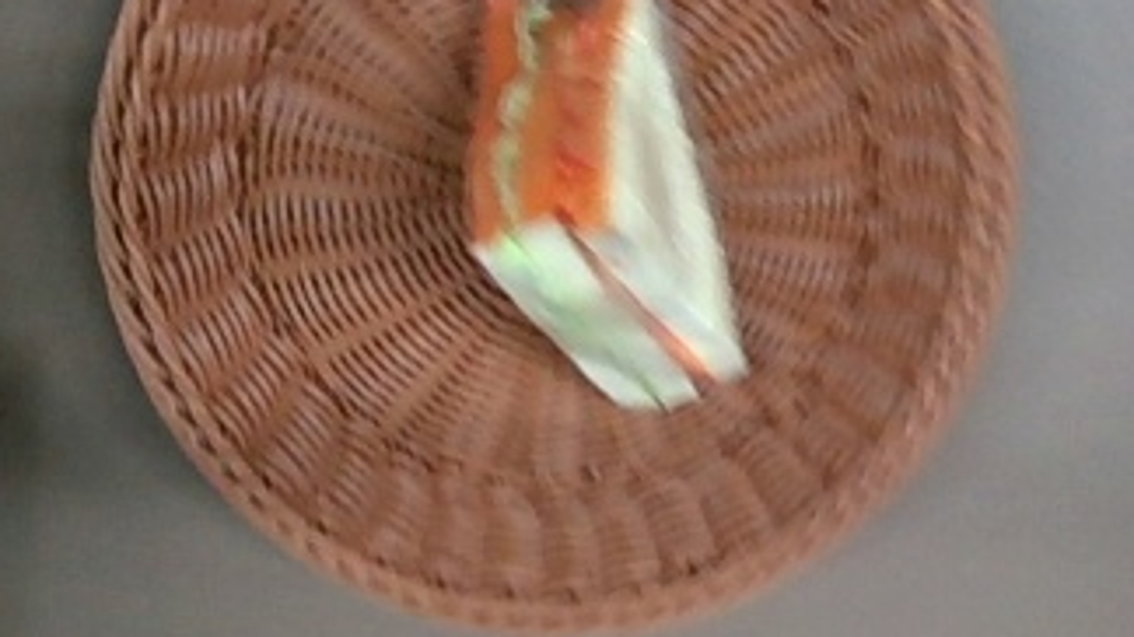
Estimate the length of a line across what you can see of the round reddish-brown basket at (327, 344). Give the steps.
Actual size ≈ 29.1 cm
Opposite edges: (92, 175), (1013, 175)
Apparent size = 1013 − 92 = 921 px
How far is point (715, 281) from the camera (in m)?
0.444
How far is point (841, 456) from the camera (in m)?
0.481
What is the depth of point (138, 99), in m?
0.412
